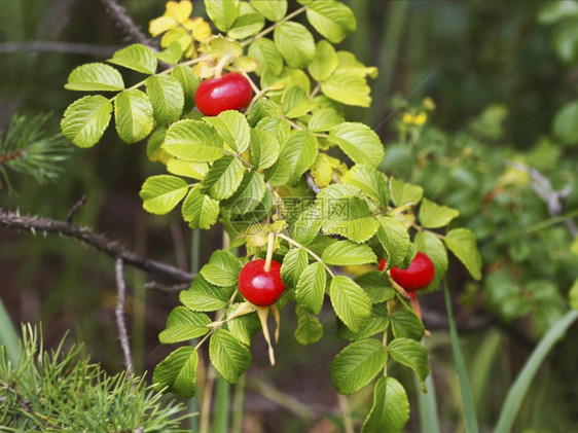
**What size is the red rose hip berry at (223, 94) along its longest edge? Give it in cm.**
2.6 cm

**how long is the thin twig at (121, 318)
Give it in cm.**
6.2 cm

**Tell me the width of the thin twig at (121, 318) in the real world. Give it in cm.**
0.4 cm

